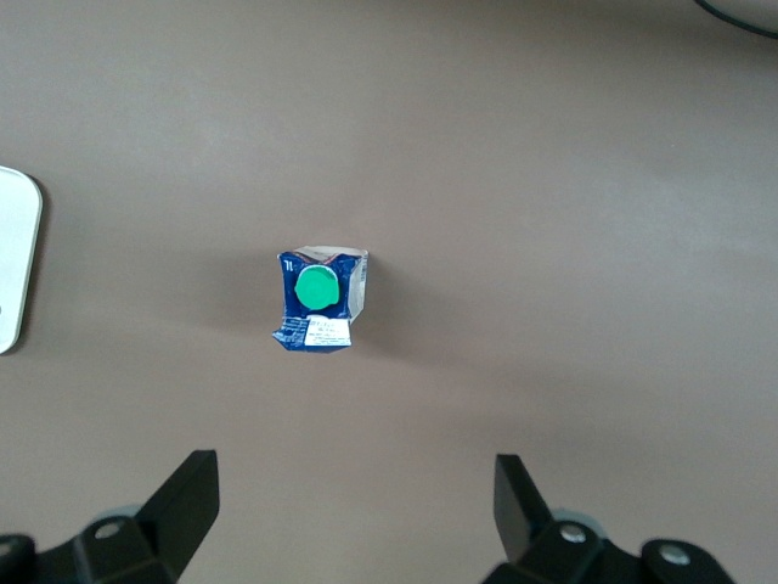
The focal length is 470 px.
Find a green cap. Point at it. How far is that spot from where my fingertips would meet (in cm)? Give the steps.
Where the fingertips would meet: pixel (361, 465), depth ~ 16.4 cm
Green cap: pixel (317, 288), depth ~ 35.7 cm
Ahead = object depth - fingertip depth = 35.7 - 16.4 = 19.3 cm
Right of the fingertips ~ -4.5 cm
Down from the fingertips ~ -6.3 cm
Total distance = sqrt(ahead**2 + right**2 + down**2) = sqrt(19.3**2 + (-4.5)**2 + (-6.3)**2) = 20.8 cm
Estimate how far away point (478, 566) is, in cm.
61.3
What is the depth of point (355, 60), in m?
0.523
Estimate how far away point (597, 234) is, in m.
0.555
